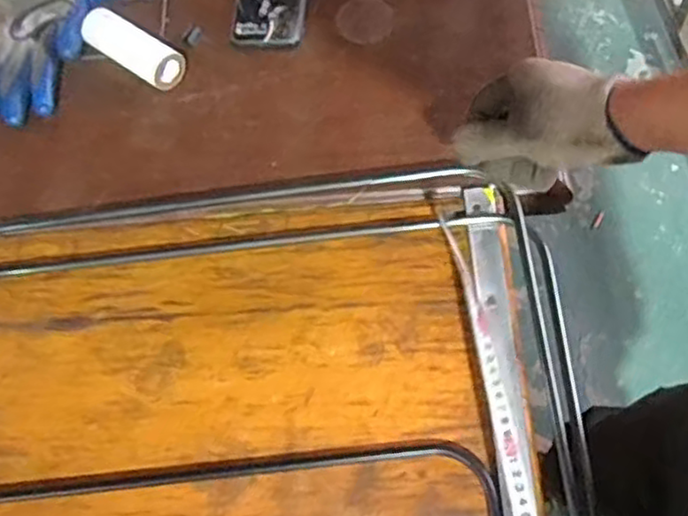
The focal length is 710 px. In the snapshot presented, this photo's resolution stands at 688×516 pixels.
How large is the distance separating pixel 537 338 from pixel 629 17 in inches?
53.19

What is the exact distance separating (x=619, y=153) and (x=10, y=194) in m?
0.57

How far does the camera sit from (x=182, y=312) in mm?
668

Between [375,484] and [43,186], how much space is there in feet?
1.41

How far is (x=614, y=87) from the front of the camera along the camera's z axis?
46.6 centimetres

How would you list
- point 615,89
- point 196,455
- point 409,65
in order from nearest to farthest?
point 615,89 → point 196,455 → point 409,65

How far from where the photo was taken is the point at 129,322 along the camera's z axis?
673mm

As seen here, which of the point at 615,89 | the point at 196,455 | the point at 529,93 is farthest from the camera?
the point at 196,455

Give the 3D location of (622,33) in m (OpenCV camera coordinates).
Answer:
(0.689, -0.556, 1.661)

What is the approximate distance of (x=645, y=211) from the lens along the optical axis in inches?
55.11

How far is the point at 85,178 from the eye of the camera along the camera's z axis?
2.397 feet

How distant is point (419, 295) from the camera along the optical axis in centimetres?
64.4

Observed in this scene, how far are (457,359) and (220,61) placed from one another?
0.41 m

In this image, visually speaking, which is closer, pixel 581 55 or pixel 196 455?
pixel 196 455

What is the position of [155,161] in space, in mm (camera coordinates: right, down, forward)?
(-180, -95, 727)

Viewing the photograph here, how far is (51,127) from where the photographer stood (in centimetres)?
75.9

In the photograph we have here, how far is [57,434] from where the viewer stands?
2.115 feet

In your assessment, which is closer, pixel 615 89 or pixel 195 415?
pixel 615 89

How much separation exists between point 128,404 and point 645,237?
1.12 metres

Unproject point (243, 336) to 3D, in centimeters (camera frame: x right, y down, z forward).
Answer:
(-8.7, 7.1, 65.4)

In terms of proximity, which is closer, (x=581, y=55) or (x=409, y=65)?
(x=409, y=65)

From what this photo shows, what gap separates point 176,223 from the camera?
2.303 ft

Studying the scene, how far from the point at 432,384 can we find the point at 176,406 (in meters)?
0.22
